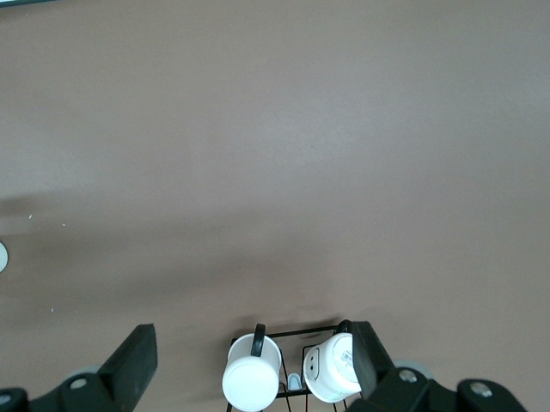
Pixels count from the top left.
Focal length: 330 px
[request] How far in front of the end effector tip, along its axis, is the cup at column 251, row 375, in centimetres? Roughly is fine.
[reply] 31 cm
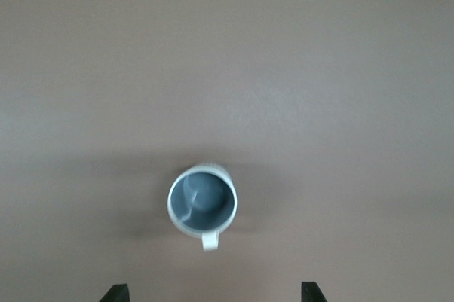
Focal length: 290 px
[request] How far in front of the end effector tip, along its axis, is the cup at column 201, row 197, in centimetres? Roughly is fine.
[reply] 28 cm
